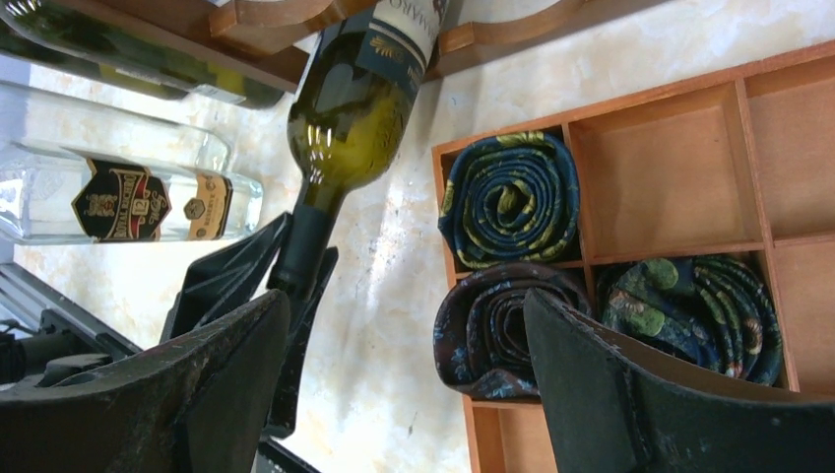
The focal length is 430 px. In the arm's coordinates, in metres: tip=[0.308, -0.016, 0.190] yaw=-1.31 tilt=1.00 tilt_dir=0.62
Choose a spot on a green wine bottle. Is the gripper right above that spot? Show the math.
Green wine bottle: at (47, 24)
Where the gripper would land: (499, 281)
Gap right in the picture ≈ -0.261 m
Gap up in the picture ≈ 0.161 m
Picture right, in the arm's axes = (cos(yaw), sin(yaw)) = (cos(-1.31), sin(-1.31)) = (0.258, -0.966)
Picture up, in the arm's axes = (-sin(yaw), cos(yaw)) = (0.966, 0.258)
Move = gap right * picture right + gap up * picture up = -0.261 * (0.258, -0.966) + 0.161 * (0.966, 0.258) = (0.088, 0.294) m
Target = tip + move = (0.308, -0.016) + (0.088, 0.294) = (0.396, 0.278) m
Distance to move = sqrt(0.088^2 + 0.294^2) = 0.307 m
Lined up (within 0.02 m)? 0.307 >= 0.02, so no
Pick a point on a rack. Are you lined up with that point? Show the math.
Rack: at (703, 152)
Where the gripper would land: (499, 281)
Gap right in the picture ≈ 0.107 m
Gap up in the picture ≈ 0.077 m
Picture right, in the arm's axes = (cos(yaw), sin(yaw)) = (cos(-1.31), sin(-1.31)) = (0.258, -0.966)
Picture up, in the arm's axes = (-sin(yaw), cos(yaw)) = (0.966, 0.258)
Move = gap right * picture right + gap up * picture up = 0.107 * (0.258, -0.966) + 0.077 * (0.966, 0.258) = (0.102, -0.083) m
Target = tip + move = (0.308, -0.016) + (0.102, -0.083) = (0.410, -0.099) m
Distance to move = sqrt(0.102^2 + (-0.083)^2) = 0.132 m
Lined up (within 0.02 m)? 0.132 >= 0.02, so no
